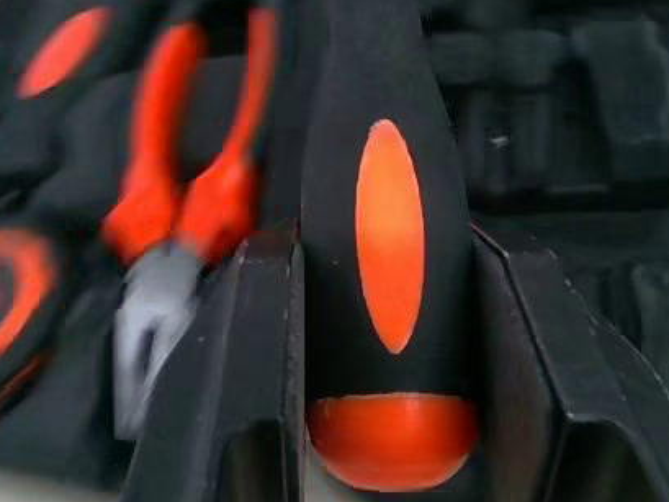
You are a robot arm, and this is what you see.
| distance camera to the screwdriver at x=385, y=231 | 7.9 centimetres |
| camera depth of the spot at pixel x=588, y=237 | 16.4 centimetres |
| distance to the spot at pixel x=59, y=210 minus distance to the spot at pixel x=337, y=0 | 10.0 centimetres |
| 3D distance between the spot at pixel x=118, y=120 and the spot at pixel x=59, y=210 | 3.4 centimetres |
| 3D distance between the spot at pixel x=588, y=237 and the screwdriver at x=385, y=231 | 10.3 centimetres |
| farther of the spot at pixel x=437, y=234 and the spot at pixel x=20, y=282 | The spot at pixel x=20, y=282 |
| estimated depth of the spot at pixel x=316, y=152 | 8.7 centimetres |
| line length the spot at pixel x=437, y=234 to the spot at pixel x=337, y=0 | 4.1 centimetres |
